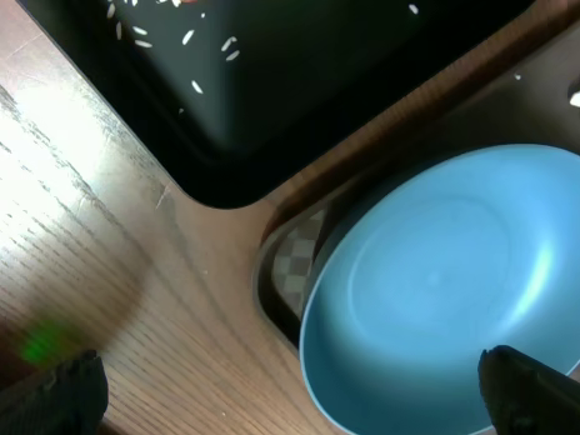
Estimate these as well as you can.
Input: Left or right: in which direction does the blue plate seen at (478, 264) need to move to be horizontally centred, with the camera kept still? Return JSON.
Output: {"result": "left"}
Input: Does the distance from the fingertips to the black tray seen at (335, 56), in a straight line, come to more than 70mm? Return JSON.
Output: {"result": true}
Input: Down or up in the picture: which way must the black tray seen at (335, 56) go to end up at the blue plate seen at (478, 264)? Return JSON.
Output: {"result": "down"}
